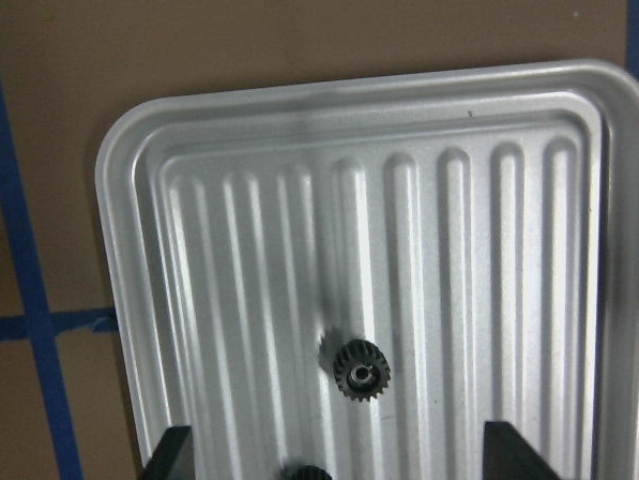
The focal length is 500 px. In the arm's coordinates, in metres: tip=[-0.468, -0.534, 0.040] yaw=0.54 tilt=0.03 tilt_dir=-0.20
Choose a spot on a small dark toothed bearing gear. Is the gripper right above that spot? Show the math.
Small dark toothed bearing gear: pixel (362, 370)
Where the gripper would land: (324, 382)
Error right in the picture ≈ 0.014 m
Error up in the picture ≈ 0.007 m
Picture right, in the arm's axes = (cos(yaw), sin(yaw)) = (cos(0.54), sin(0.54)) = (0.858, 0.514)
Picture up, in the arm's axes = (-sin(yaw), cos(yaw)) = (-0.514, 0.858)
Move = error right × picture right + error up × picture up = 0.014 × (0.858, 0.514) + 0.007 × (-0.514, 0.858) = (0.008, 0.013) m
New position = tip + move = (-0.468, -0.534) + (0.008, 0.013) = (-0.460, -0.521) m
Distance to move = √(0.008² + 0.013²) = 0.015 m
Lined up (within 0.02 m)? 0.015 < 0.02, so yes
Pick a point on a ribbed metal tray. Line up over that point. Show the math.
Ribbed metal tray: pixel (432, 216)
Where the gripper would land: (324, 382)
Error right in the picture ≈ 0.042 m
Error up in the picture ≈ 0.067 m
Picture right, in the arm's axes = (cos(yaw), sin(yaw)) = (cos(0.54), sin(0.54)) = (0.858, 0.514)
Picture up, in the arm's axes = (-sin(yaw), cos(yaw)) = (-0.514, 0.858)
Move = error right × picture right + error up × picture up = 0.042 × (0.858, 0.514) + 0.067 × (-0.514, 0.858) = (0.002, 0.079) m
New position = tip + move = (-0.468, -0.534) + (0.002, 0.079) = (-0.466, -0.455) m
Distance to move = √(0.002² + 0.079²) = 0.079 m
Lined up already (within 0.02 m)? 0.079 ≥ 0.02, so no
